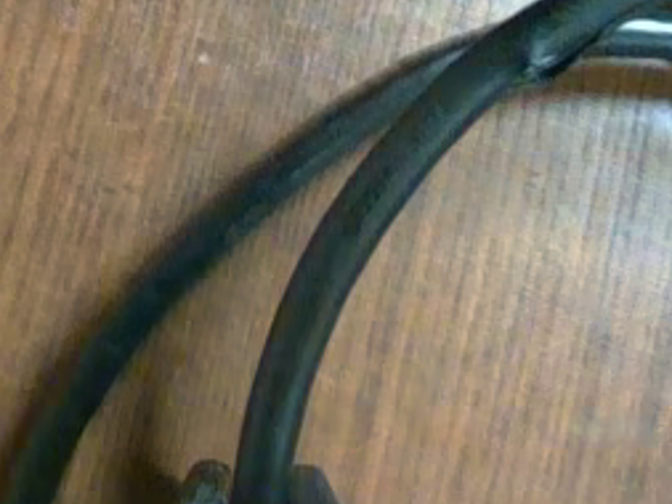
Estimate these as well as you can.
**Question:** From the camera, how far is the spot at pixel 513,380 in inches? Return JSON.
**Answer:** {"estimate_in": 4.4}

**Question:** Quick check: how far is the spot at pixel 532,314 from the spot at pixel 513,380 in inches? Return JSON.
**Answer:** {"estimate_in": 0.3}

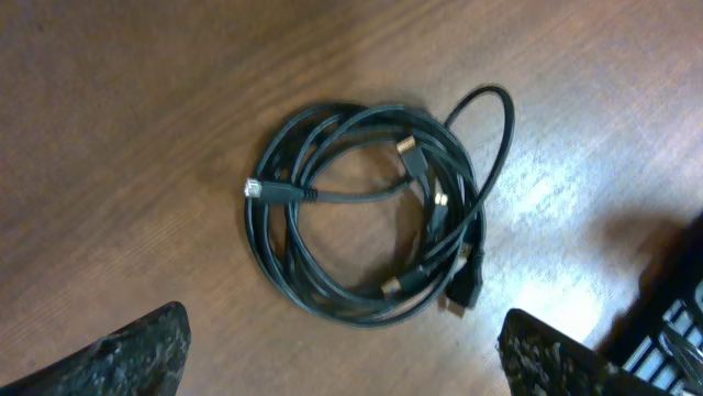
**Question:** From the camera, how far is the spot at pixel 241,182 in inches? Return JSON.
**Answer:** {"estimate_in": 9.2}

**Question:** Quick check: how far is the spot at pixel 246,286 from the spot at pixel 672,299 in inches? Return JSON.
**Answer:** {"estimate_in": 14.4}

